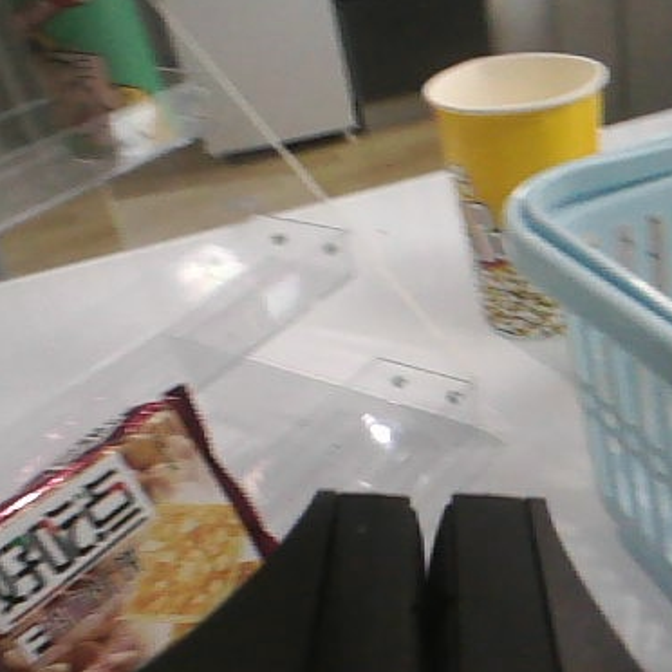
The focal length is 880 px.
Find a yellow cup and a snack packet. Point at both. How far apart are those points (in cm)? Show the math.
Yellow cup: at (515, 116), depth ≈ 55.2 cm
Snack packet: at (91, 569), depth ≈ 38.1 cm
Difference in the image plane ≈ 31.1 cm
Depth difference = 55.2 − 38.1 = 17.1 cm
Straight-line distance = √(difference in the image plane² + depth difference²) = √(31.1² + 17.1²) = 35.5 cm
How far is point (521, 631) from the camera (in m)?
0.086
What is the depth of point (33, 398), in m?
0.684
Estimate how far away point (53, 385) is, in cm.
69.7
